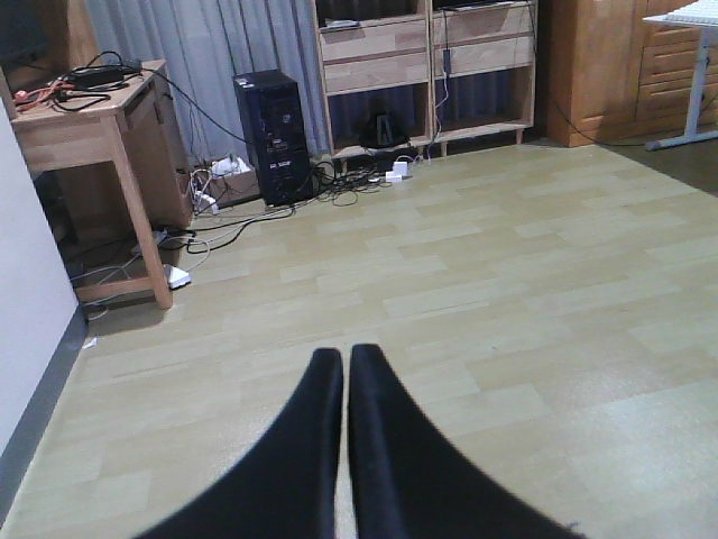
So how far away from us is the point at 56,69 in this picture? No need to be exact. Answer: 2.7 m
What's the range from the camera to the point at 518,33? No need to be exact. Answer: 3.0 m
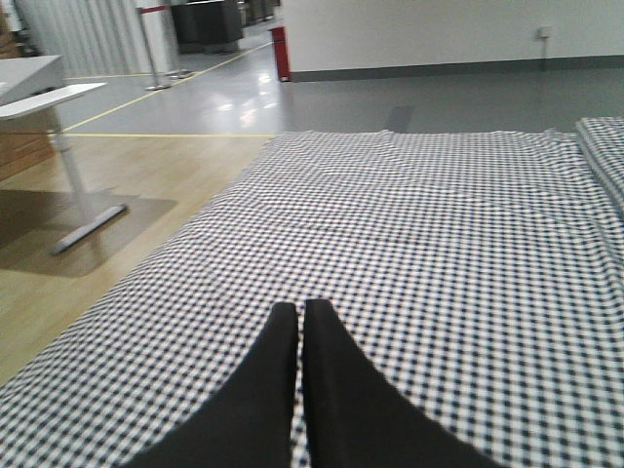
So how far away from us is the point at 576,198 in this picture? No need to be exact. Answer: 1.1 m
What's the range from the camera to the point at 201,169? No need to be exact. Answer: 3.1 m
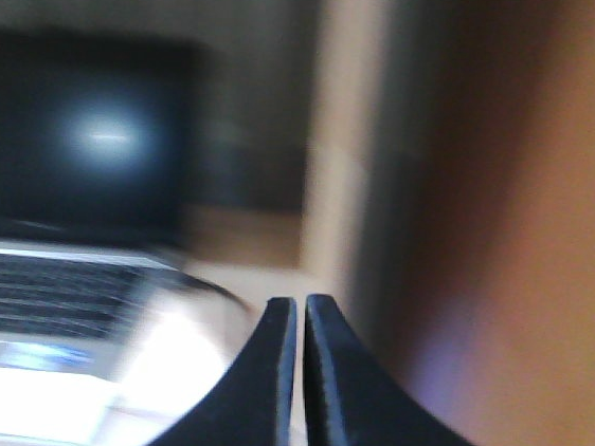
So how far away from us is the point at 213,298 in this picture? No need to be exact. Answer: 0.6 m
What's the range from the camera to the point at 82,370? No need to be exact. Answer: 0.4 m
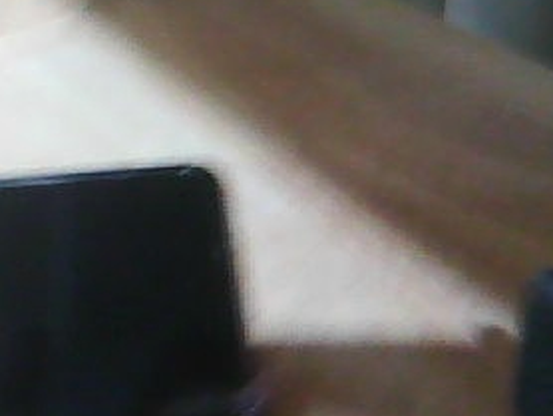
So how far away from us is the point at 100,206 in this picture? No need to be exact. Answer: 0.2 m
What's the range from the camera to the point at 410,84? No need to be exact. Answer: 0.3 m
